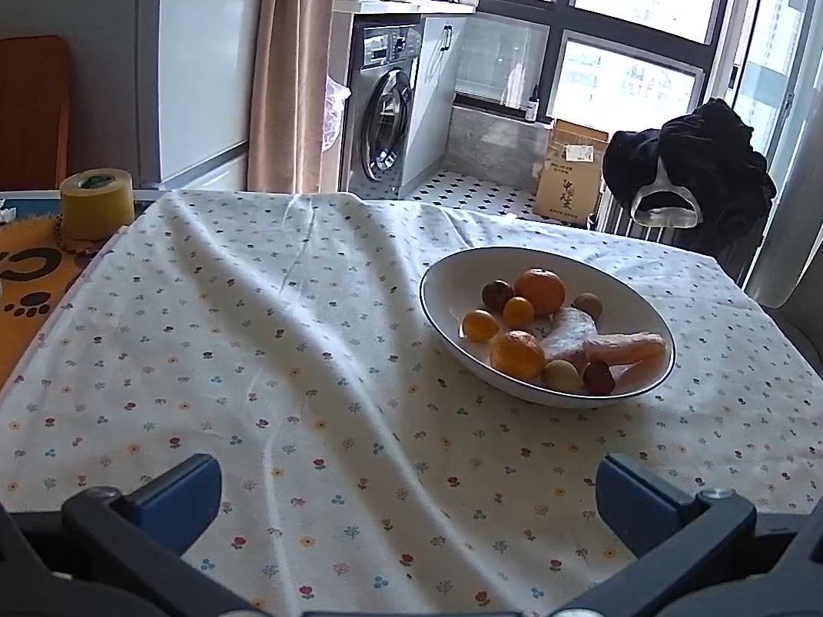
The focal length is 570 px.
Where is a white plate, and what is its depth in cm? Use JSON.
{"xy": [453, 283], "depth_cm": 47.7}
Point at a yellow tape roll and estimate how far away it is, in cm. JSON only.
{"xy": [94, 200], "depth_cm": 50.0}
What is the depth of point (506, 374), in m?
0.39
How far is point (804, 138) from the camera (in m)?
1.14
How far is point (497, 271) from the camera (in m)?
0.51
